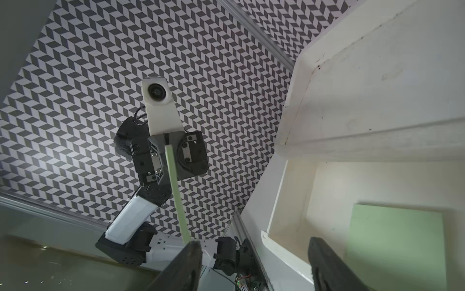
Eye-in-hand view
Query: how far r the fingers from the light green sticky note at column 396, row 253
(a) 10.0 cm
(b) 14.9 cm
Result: (b)
